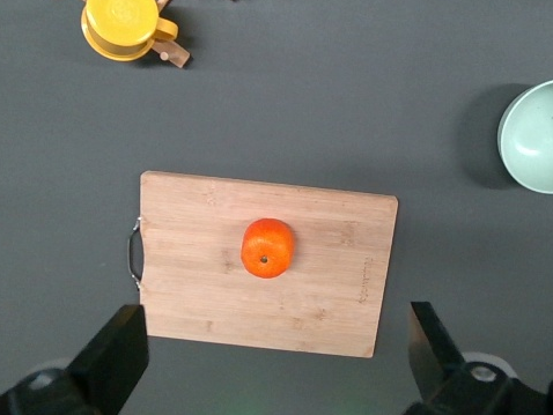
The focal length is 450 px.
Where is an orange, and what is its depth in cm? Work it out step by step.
Pixel: (267, 247)
Endpoints: (262, 278), (273, 219)
Size in the image = sqrt((273 - 262)^2 + (278 - 219)^2) = 60 px
Real size ≈ 7.3 cm
Distance from the camera = focal length * real size / size in the image = 450 * 7.3 / 60 = 54.8 cm
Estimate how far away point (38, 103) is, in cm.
56.4
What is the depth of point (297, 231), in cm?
58.6
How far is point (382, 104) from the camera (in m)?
0.558
